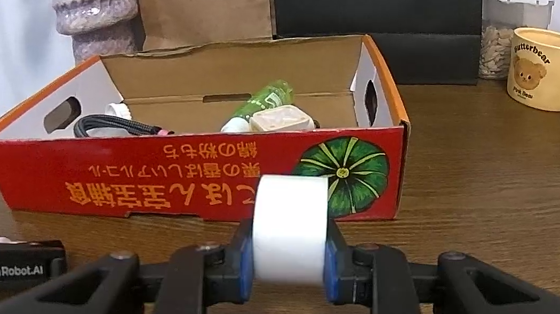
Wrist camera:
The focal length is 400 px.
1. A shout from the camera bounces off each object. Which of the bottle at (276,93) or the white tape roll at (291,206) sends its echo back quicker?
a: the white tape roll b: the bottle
a
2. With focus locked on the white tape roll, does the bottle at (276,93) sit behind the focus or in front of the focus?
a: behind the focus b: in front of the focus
a
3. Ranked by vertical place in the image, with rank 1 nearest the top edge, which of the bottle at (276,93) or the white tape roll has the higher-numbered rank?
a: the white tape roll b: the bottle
a
